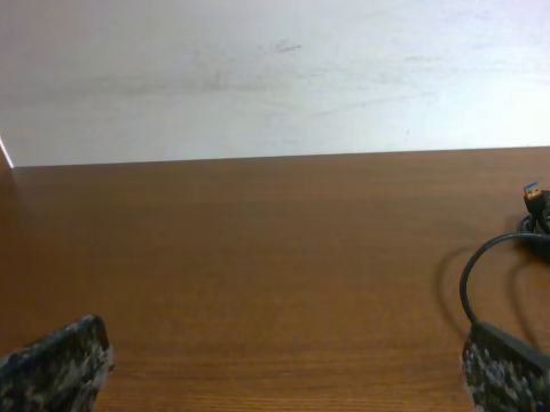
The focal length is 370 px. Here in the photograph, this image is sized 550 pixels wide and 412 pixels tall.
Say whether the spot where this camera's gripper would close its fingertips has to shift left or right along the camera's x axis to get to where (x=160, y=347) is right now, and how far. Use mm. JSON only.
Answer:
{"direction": "left", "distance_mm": 97}

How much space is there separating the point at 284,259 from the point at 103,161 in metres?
0.44

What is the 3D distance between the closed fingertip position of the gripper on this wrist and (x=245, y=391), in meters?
0.20

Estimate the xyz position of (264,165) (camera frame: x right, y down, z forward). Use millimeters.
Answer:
(-17, -66, 603)

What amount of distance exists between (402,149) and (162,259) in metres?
0.41

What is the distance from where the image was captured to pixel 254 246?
41.6 cm

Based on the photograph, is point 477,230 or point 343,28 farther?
point 343,28

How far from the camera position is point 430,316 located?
12.08 inches

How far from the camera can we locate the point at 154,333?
321mm

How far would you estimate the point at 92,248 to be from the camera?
1.446ft

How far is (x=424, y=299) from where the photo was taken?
12.76 inches

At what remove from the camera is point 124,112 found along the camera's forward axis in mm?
619

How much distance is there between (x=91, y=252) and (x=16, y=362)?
1.312 feet

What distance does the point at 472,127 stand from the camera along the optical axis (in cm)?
57.3

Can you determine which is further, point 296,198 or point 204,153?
point 204,153

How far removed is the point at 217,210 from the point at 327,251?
0.551ft

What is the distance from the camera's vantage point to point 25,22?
565mm

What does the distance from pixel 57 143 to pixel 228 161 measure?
0.993 feet

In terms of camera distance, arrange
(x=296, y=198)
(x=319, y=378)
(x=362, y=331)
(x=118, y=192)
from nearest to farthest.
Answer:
(x=319, y=378) < (x=362, y=331) < (x=296, y=198) < (x=118, y=192)

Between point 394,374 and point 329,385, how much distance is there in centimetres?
4.8

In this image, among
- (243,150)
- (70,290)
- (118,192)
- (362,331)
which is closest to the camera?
(362,331)

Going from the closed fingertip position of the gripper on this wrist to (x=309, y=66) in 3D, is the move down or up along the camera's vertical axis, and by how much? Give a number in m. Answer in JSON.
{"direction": "up", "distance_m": 0.242}

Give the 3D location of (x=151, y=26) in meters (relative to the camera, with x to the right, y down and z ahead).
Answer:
(-0.179, -0.261, 0.549)

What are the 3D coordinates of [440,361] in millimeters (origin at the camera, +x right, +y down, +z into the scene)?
(124, 116, 270)

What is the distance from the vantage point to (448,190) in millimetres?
483

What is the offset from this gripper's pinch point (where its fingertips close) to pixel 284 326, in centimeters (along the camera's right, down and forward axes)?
(0.5, 6.8, 21.8)

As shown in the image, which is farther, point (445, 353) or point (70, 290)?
point (70, 290)
